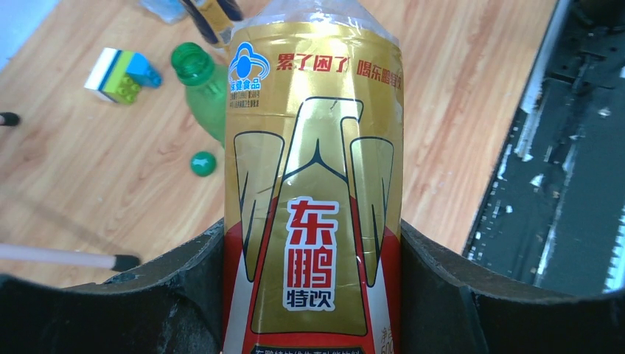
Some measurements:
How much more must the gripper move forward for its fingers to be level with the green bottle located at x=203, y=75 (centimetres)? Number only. 14.0
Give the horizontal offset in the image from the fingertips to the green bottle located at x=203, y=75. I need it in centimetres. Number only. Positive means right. -9.0
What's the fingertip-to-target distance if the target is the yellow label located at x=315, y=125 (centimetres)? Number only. 6.6
